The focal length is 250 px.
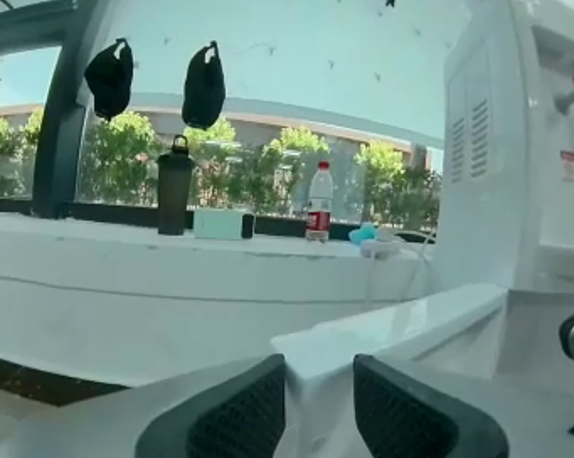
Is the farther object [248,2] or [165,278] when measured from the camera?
[248,2]

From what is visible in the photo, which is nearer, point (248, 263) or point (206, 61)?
point (248, 263)

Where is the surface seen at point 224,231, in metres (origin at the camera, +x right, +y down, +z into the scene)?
(-0.146, 0.006, 0.593)

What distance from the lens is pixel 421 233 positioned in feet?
2.825

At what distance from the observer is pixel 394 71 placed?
0.823 metres

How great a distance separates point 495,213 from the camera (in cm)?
27.2

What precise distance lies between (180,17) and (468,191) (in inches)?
38.51

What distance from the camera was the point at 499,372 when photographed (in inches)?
9.90

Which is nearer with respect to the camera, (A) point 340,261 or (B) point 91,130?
(A) point 340,261

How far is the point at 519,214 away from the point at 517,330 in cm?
16.2

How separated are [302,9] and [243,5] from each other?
0.680ft

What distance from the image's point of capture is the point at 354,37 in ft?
2.588

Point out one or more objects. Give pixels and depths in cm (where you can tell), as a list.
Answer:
- red label [318,216]: 66.1 cm
- dark flask [175,182]: 58.3 cm
- white plastic water dispenser [531,143]
- white window sill [74,251]

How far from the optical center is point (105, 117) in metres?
0.679

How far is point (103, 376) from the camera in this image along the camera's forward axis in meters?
0.416

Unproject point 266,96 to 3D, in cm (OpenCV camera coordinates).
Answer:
(-7.0, -42.2, 76.6)

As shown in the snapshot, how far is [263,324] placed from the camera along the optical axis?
0.460 metres

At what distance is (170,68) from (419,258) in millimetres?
898
